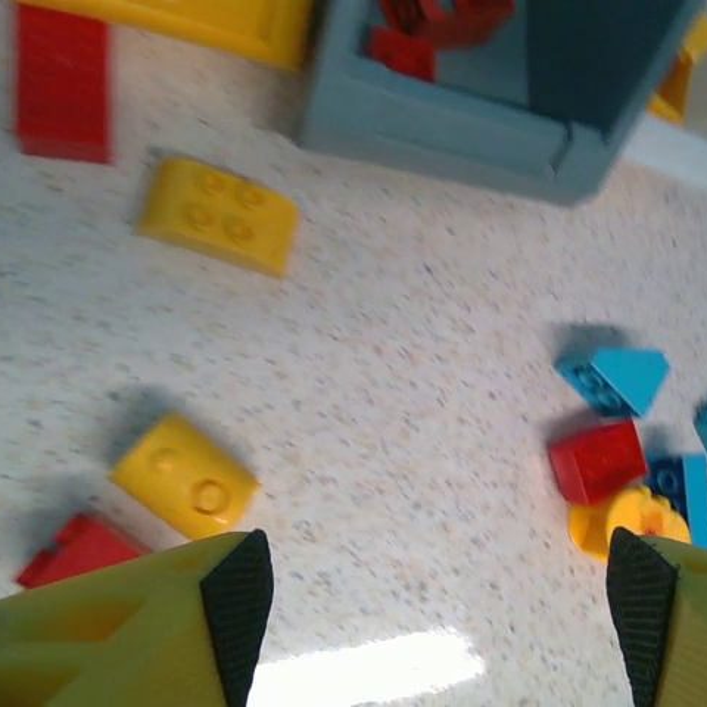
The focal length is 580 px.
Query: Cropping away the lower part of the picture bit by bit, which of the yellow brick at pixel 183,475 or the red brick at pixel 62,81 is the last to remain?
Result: the red brick
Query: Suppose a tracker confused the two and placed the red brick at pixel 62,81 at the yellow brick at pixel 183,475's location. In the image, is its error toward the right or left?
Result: right
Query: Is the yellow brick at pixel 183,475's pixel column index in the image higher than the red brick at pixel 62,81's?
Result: yes
